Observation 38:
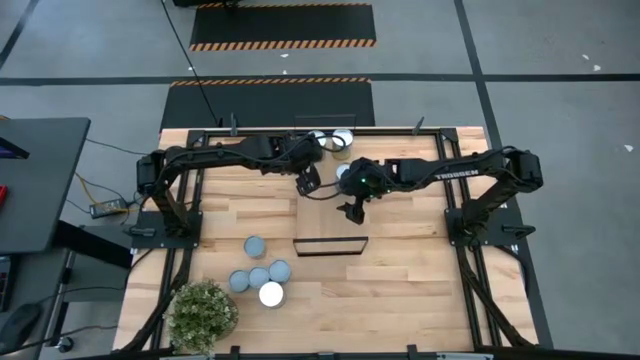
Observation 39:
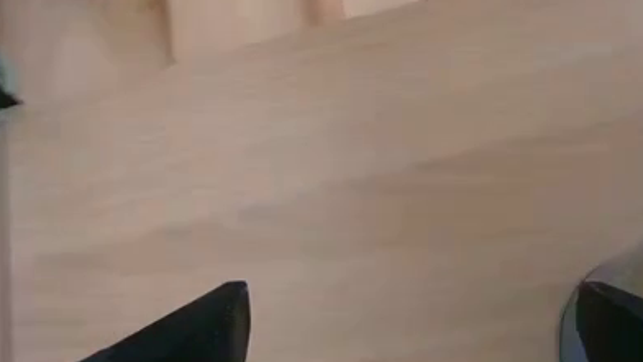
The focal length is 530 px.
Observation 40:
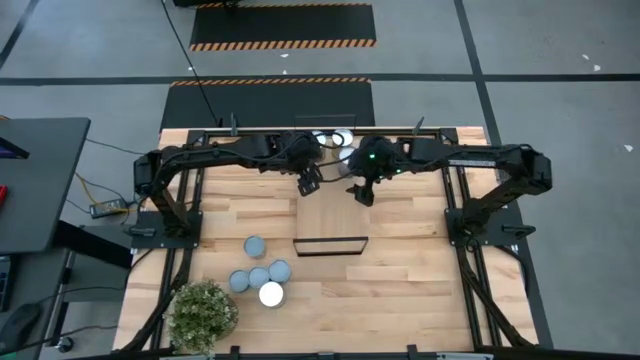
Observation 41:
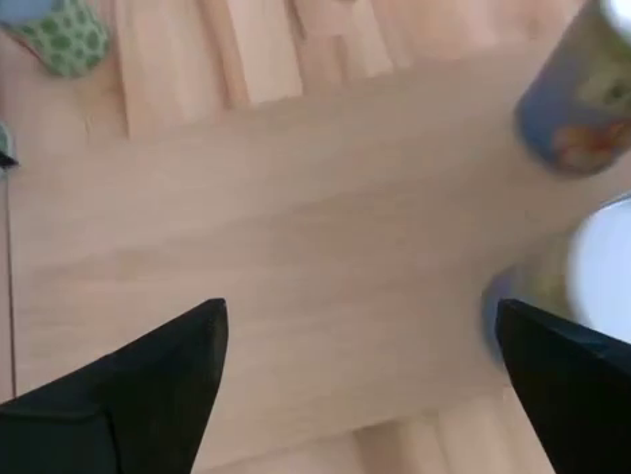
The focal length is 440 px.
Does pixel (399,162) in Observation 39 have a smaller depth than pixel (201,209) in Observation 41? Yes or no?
yes
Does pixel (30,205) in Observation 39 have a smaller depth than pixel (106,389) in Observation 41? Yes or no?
no
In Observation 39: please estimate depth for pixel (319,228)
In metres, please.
0.197
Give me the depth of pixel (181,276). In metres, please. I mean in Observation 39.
0.198
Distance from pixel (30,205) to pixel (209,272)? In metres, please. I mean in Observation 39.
0.080
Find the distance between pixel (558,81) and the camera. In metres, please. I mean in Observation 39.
0.204
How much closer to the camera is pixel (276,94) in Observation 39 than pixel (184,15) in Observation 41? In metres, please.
0.140
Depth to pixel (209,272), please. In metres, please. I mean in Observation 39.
0.197
